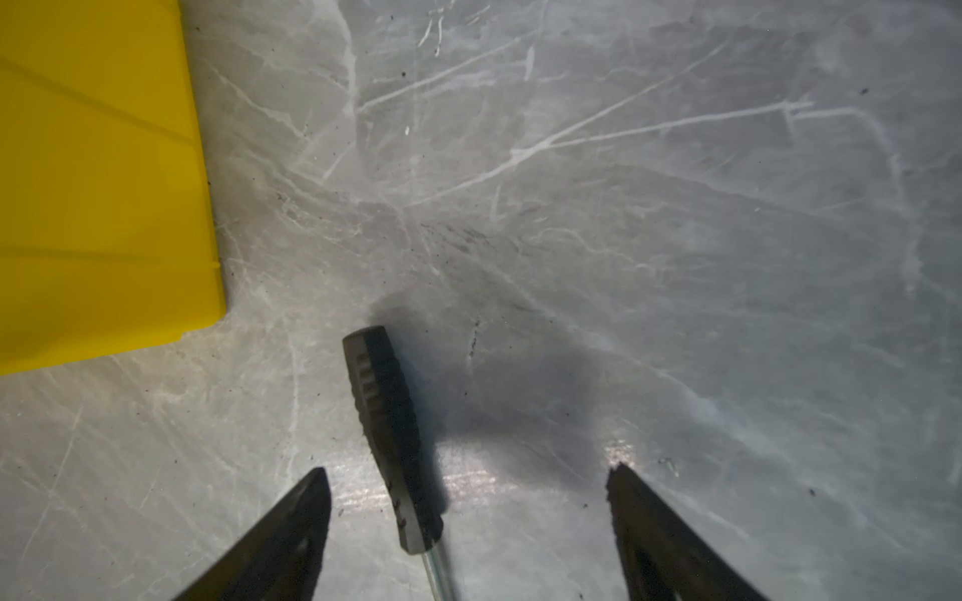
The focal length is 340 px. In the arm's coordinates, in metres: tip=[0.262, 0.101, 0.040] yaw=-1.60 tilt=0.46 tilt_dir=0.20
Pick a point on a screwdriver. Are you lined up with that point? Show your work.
Screwdriver: pixel (379, 389)
Spot straight below the gripper: (484, 442)
Offset right in the picture ≈ -0.034 m
Offset up in the picture ≈ 0.021 m
Picture right, in the arm's axes = (cos(yaw), sin(yaw)) = (cos(-1.60), sin(-1.60)) = (-0.029, -1.000)
Picture up, in the arm's axes = (-sin(yaw), cos(yaw)) = (1.000, -0.029)
Move = offset right × picture right + offset up × picture up = -0.034 × (-0.029, -1.000) + 0.021 × (1.000, -0.029) = (0.022, 0.033) m
Goal = tip + move = (0.262, 0.101) + (0.022, 0.033) = (0.284, 0.134) m
Length of the move = √(0.022² + 0.033²) = 0.040 m
Lined up (within 0.02 m)? 0.040 ≥ 0.02, so no
